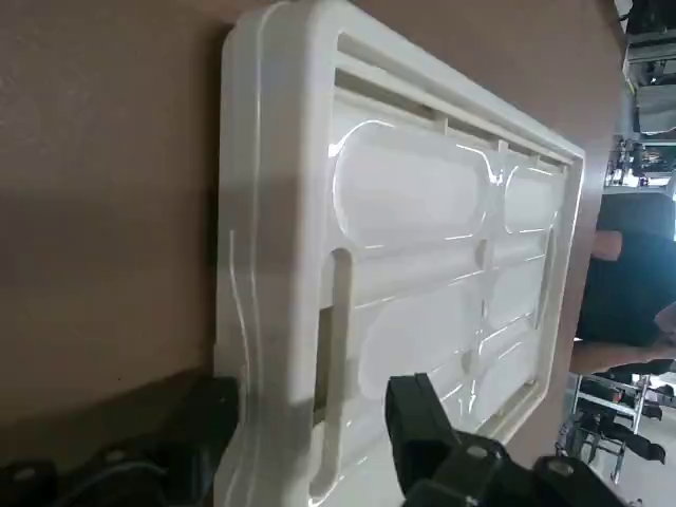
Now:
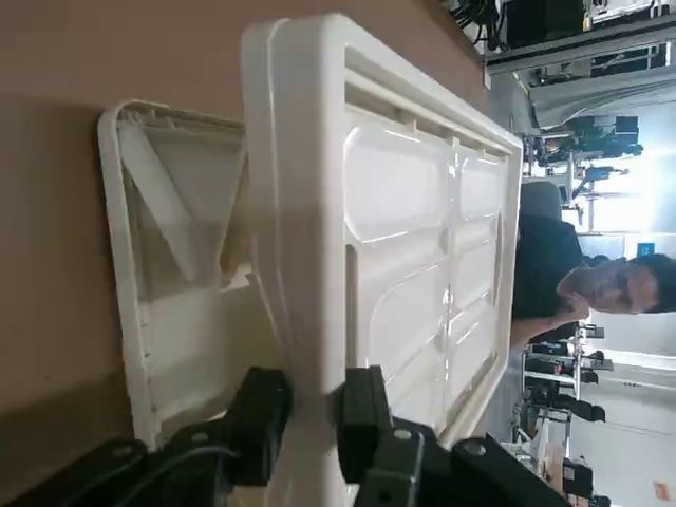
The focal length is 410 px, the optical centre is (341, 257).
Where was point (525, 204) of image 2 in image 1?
[626, 218]
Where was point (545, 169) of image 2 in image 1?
[639, 179]
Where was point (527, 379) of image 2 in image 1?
[580, 401]
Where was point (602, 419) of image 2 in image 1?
[661, 460]
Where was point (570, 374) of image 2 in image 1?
[631, 405]
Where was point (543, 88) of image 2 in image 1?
[652, 88]
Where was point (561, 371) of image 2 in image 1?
[620, 399]
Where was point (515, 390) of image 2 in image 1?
[566, 410]
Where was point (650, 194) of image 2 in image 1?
out of view
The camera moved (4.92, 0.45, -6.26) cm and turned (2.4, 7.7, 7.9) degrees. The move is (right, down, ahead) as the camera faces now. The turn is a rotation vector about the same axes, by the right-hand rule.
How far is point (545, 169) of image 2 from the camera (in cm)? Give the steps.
In image 1: (639, 179)
Lens distortion: small
Corrected for the turn = (639, 179) rotated by (-2.4, -7.7, -7.9) degrees = (549, 169)
Disparity in x = 549 - 545 = 4 px, too small to triangulate
Depth by eye ~ 599.5 cm
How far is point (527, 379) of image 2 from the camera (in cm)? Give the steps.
In image 1: (580, 401)
Lens distortion: small
Corrected for the turn = (580, 401) rotated by (-2.4, -7.7, -7.9) degrees = (531, 381)
Disparity in x = 531 - 527 = 4 px, too small to triangulate
Depth by eye ~ 629.4 cm
